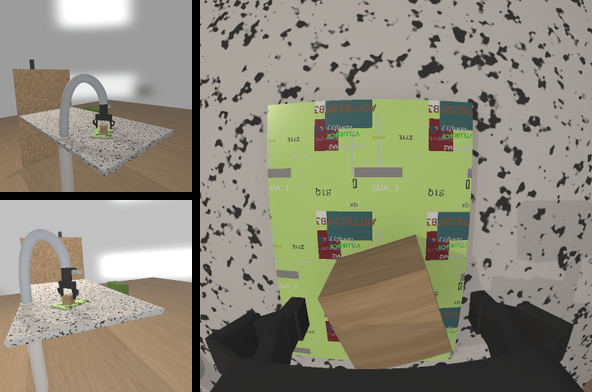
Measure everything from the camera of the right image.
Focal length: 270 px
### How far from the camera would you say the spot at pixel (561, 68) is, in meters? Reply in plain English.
In this image, the depth of the spot at pixel (561, 68) is roughly 0.172 meters.

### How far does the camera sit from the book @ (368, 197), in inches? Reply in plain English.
The camera sees the book @ (368, 197) at a depth of 6.8 inches.

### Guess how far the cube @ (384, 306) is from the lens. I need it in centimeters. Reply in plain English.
Looking through the camera, the cube @ (384, 306) is about 12.4 centimeters away.

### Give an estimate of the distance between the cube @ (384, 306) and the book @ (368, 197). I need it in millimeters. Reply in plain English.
The real-world distance between the cube @ (384, 306) and the book @ (368, 197) is approximately 73 millimeters.

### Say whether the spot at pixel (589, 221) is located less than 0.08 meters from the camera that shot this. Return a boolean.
False

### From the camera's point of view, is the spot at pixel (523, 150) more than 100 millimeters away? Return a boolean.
True

